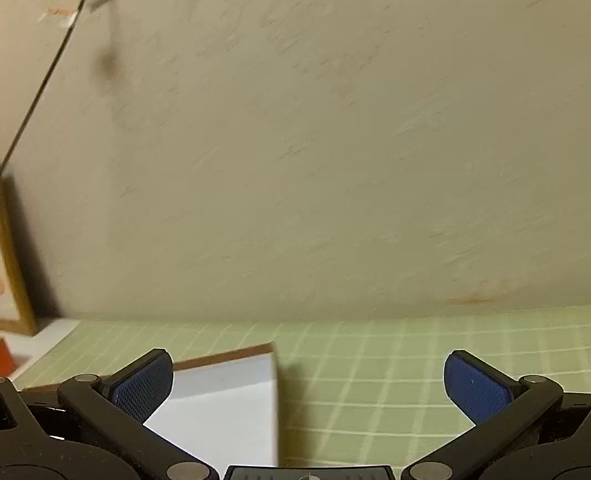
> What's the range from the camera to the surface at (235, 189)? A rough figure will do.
The camera is 503 millimetres from the surface at (235, 189).
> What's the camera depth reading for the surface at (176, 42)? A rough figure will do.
About 458 millimetres.
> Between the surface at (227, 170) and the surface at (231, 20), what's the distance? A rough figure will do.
Somewhere around 181 millimetres.
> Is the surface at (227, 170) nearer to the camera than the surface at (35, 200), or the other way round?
the surface at (227, 170)
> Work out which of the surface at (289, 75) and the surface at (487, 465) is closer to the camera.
The surface at (487, 465) sits closer.
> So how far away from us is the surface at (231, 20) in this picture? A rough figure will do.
I'd estimate 424 millimetres.
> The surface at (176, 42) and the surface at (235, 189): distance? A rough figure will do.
Around 201 millimetres.
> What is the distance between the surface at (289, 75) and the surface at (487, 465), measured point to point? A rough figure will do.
Around 431 millimetres, point to point.
